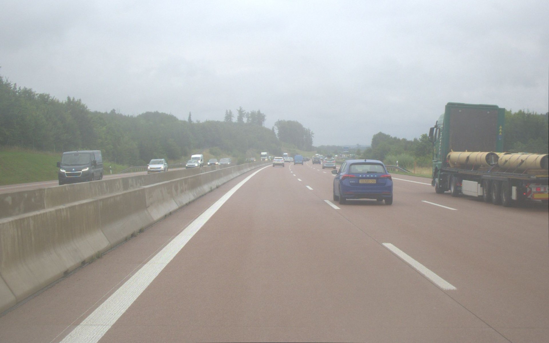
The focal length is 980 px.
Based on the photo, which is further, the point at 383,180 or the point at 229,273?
the point at 383,180

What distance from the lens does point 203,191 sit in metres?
34.6

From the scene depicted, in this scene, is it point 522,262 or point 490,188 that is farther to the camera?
point 490,188

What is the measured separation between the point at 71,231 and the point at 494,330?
6.16m

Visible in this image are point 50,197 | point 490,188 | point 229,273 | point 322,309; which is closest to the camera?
point 322,309

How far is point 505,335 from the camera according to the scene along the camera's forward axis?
8546 millimetres

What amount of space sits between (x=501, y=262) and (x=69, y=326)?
795 centimetres

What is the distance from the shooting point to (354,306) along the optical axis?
10.1 meters

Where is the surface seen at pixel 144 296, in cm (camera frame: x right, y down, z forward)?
(-139, 139, 1068)

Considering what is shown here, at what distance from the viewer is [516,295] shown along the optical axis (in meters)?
11.1

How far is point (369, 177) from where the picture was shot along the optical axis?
29.7 meters

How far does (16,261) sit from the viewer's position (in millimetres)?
10101

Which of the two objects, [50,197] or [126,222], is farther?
[50,197]

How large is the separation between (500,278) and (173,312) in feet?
16.3

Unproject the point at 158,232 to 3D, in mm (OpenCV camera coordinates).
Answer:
(-2273, 1273, 19504)

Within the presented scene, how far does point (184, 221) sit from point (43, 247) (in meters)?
11.5

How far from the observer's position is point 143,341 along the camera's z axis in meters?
8.12

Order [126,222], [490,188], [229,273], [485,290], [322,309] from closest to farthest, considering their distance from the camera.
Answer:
[322,309] < [485,290] < [229,273] < [126,222] < [490,188]

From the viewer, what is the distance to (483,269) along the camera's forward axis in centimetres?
1361

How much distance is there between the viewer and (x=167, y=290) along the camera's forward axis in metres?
11.2

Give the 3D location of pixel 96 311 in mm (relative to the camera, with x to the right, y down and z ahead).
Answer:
(-1713, 1388, 9516)

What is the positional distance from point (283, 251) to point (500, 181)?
61.2 feet

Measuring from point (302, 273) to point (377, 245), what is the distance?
4284mm
